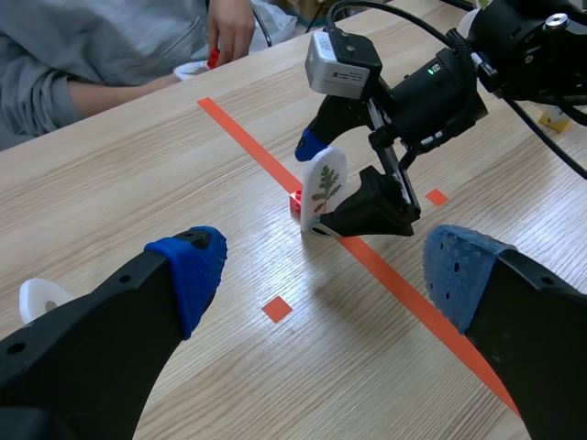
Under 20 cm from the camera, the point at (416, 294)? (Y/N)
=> N
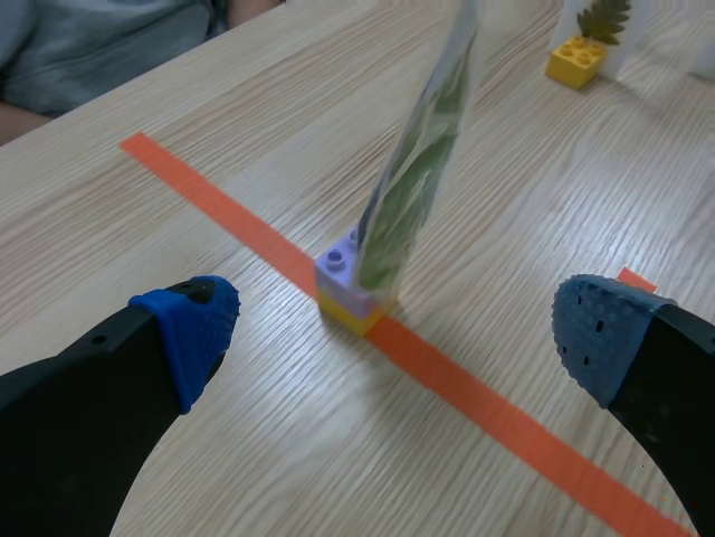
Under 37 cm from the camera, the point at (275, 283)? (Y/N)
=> Y
